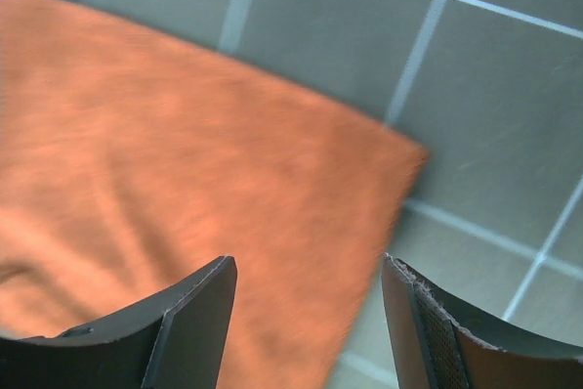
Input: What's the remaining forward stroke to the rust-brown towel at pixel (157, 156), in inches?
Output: That'd be 4.6 in.
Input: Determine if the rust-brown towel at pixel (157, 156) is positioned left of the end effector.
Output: Yes
